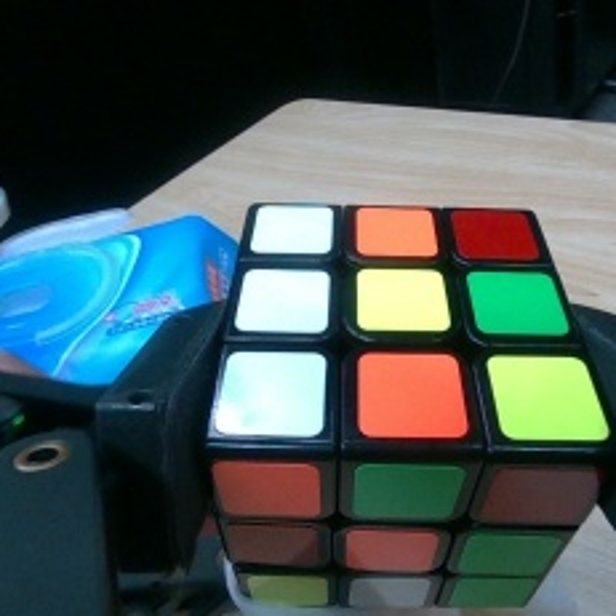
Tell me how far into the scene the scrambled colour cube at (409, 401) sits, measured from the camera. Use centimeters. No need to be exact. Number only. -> 8
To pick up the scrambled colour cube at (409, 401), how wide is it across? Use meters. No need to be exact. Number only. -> 0.06
